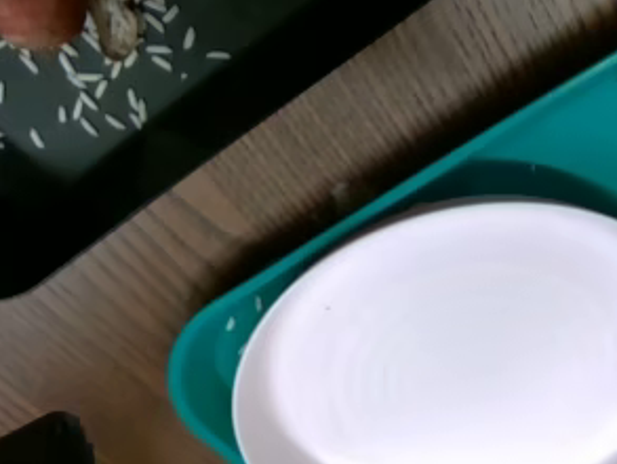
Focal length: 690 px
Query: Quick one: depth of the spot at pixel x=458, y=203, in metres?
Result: approx. 0.213 metres
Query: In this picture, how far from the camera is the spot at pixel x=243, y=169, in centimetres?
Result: approx. 23.2 centimetres
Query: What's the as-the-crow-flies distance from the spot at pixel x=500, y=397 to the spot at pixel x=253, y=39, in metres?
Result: approx. 0.174 metres
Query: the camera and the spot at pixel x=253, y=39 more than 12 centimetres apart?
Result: yes
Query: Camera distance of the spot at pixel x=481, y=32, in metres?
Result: approx. 0.204 metres
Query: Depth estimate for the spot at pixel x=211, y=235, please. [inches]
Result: approx. 9.7 inches
